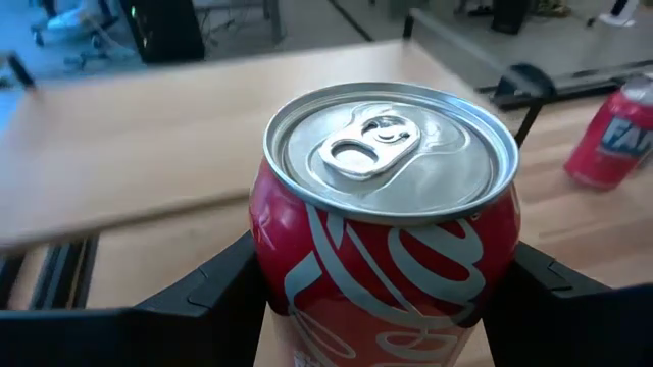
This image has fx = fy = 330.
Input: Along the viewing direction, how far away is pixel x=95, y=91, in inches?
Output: 12.2 in
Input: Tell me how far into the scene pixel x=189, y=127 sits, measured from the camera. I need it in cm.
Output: 26.4 cm
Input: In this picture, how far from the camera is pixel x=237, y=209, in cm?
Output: 39.6 cm
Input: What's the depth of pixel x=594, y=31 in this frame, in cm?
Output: 312.1 cm
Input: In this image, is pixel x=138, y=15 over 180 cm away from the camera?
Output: yes
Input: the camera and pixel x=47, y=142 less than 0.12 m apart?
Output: no
